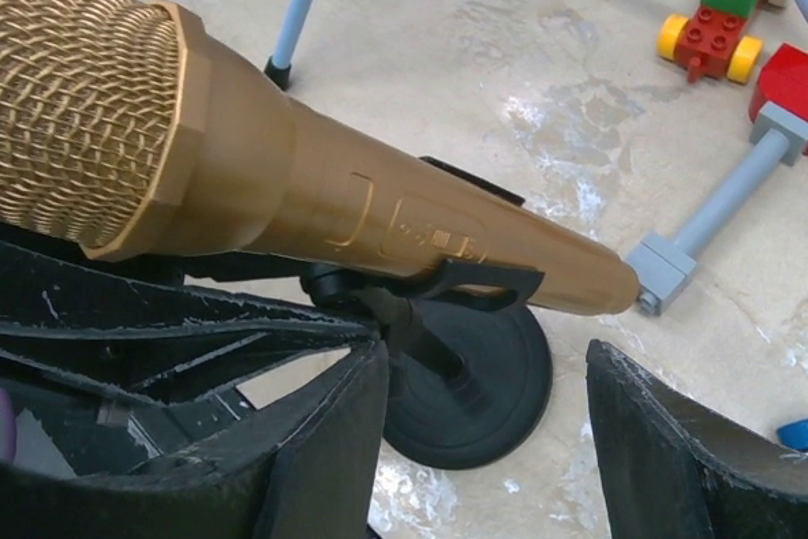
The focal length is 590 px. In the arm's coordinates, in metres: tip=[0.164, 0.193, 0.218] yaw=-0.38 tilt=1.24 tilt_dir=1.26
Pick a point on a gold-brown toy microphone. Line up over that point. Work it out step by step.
Gold-brown toy microphone: at (97, 130)
Where the gripper would land: (564, 476)
Error right in the picture ≈ -0.048 m
Error up in the picture ≈ 0.026 m
Picture right, in the arm's axes = (cos(yaw), sin(yaw)) = (cos(-0.38), sin(-0.38)) = (0.929, -0.371)
Picture up, in the arm's axes = (-sin(yaw), cos(yaw)) = (0.371, 0.929)
Move = error right × picture right + error up × picture up = -0.048 × (0.929, -0.371) + 0.026 × (0.371, 0.929) = (-0.035, 0.042) m
New position = tip + move = (0.164, 0.193) + (-0.035, 0.042) = (0.129, 0.235) m
Distance to move = √((-0.035)² + 0.042²) = 0.055 m
Lined up before the move (within 0.02 m)? 0.055 ≥ 0.02, so no
